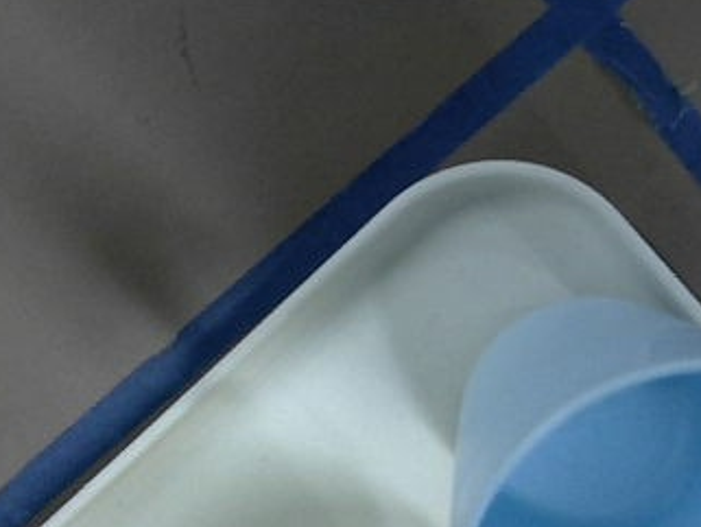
Prompt: does the camera sit more than 0.4 m from the point at (319, 38)
Response: No.

Prompt: Judging from the image, how far is the point at (267, 171) from the point at (359, 497)?
Response: 0.077 m.

Prompt: The point at (269, 106) — depth?
Response: 0.221 m.

Prompt: How far from the camera would you say the point at (9, 283) is?
Response: 0.228 m.

Prompt: What's the camera depth reading for the point at (267, 171)?
Response: 0.224 m.

Prompt: How far is the point at (562, 27) from me, looking through this camera?
Response: 0.218 m.

